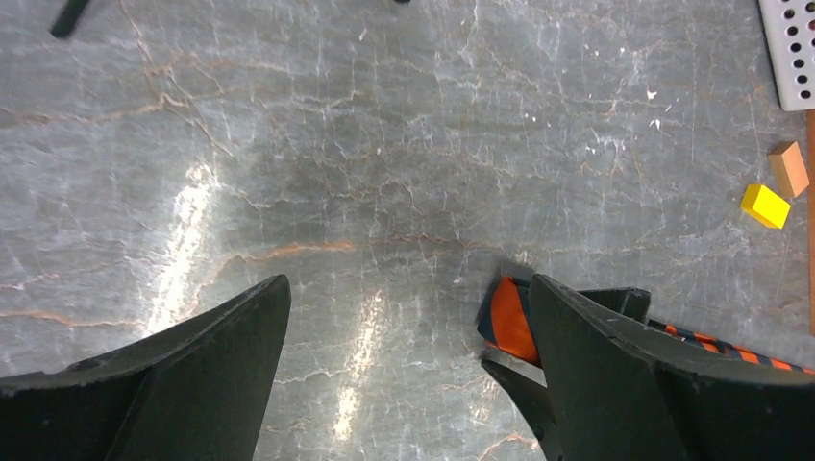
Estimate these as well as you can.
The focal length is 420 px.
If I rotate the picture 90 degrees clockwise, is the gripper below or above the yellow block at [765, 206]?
above
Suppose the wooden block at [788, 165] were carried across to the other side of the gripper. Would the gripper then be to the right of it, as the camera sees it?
yes
